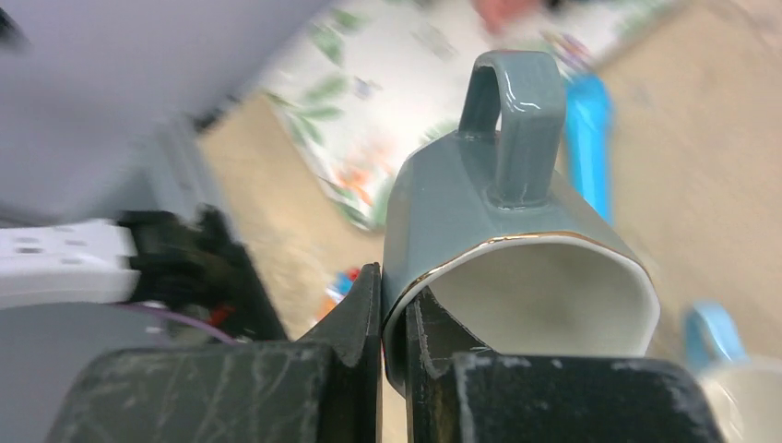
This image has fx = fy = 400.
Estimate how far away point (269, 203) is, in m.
0.515
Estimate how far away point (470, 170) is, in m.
0.132
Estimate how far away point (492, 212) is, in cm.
10.8
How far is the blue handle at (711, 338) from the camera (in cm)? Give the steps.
True size ≈ 3.7 cm
Edges: (702, 302), (717, 361)
Size in the image = √((717 − 702)² + (361 − 302)²) = 61 px
Depth = focal length × true size ÷ size in the image = 400 × 3.7 ÷ 61 = 24.3 cm
